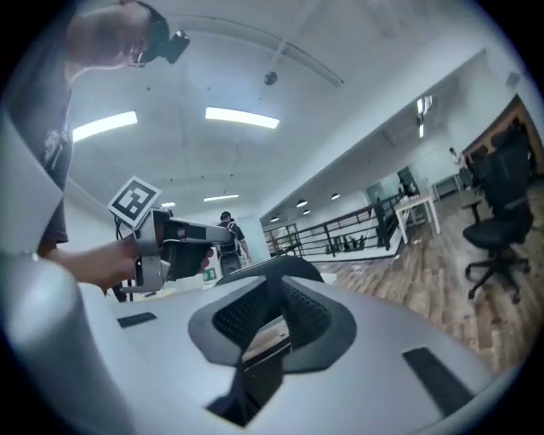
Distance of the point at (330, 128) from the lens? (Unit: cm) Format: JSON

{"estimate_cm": 242.4}

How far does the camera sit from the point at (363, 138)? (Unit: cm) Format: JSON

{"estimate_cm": 192.8}

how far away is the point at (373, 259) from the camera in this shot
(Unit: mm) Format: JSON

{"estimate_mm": 2050}

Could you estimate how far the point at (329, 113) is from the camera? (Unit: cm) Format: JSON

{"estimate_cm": 230.2}

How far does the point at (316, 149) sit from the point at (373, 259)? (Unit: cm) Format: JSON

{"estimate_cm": 277.5}

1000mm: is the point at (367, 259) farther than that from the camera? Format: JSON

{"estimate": true}

